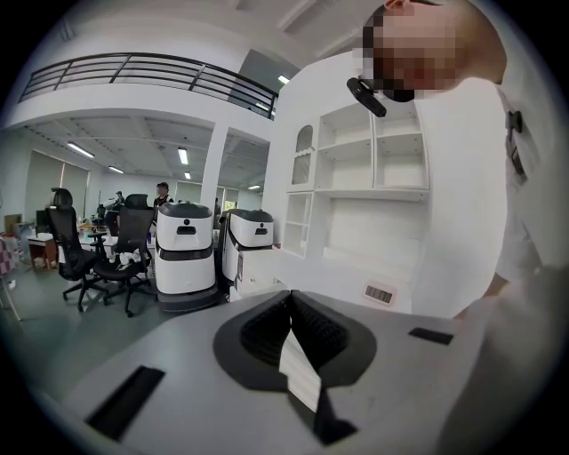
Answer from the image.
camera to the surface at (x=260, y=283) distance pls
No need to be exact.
About 76cm
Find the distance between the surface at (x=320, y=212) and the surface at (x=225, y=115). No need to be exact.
About 209cm
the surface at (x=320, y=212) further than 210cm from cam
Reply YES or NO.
NO
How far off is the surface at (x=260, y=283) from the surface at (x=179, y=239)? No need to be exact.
About 84cm
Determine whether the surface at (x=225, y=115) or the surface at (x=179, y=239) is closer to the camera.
The surface at (x=179, y=239)
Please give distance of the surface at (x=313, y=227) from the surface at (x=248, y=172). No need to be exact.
About 442cm
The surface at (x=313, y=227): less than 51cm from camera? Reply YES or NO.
NO
